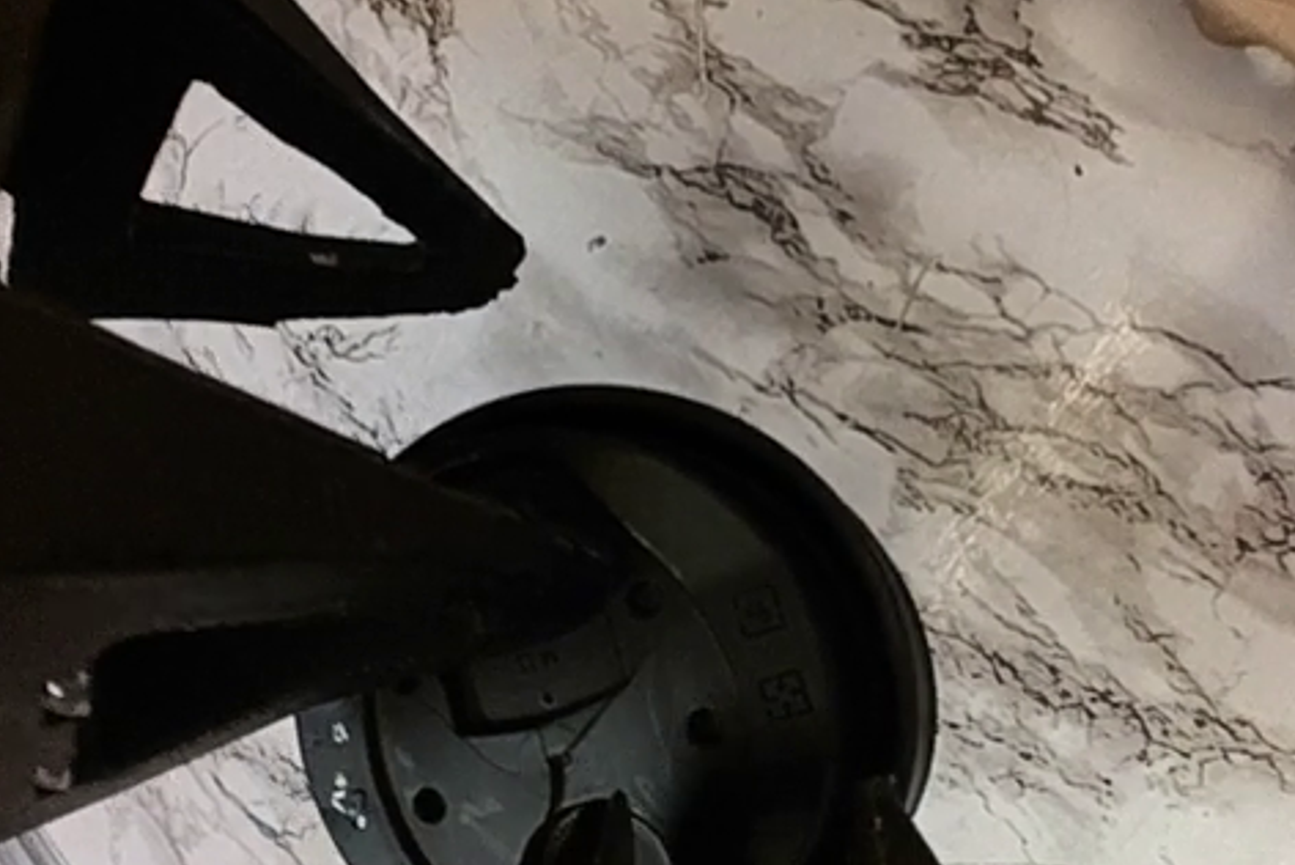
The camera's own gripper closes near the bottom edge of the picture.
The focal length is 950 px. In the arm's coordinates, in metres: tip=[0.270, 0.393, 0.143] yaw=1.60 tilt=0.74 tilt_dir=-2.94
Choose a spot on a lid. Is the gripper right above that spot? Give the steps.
Lid: pixel (725, 616)
Spot straight below the gripper: (753, 819)
Offset right in the image ≈ -0.003 m
Offset up in the image ≈ 0.025 m
Image right, in the arm's axes = (cos(yaw), sin(yaw)) = (cos(1.60), sin(1.60)) = (-0.029, 1.000)
Image up, in the arm's axes = (-sin(yaw), cos(yaw)) = (-1.000, -0.029)
Move = offset right × image right + offset up × image up = -0.003 × (-0.029, 1.000) + 0.025 × (-1.000, -0.029) = (-0.025, -0.004) m
Target = tip + move = (0.270, 0.393) + (-0.025, -0.004) = (0.245, 0.389) m
Length of the move = √((-0.025)² + (-0.004)²) = 0.025 m
Lined up (within 0.02 m)? 0.025 ≥ 0.02, so no
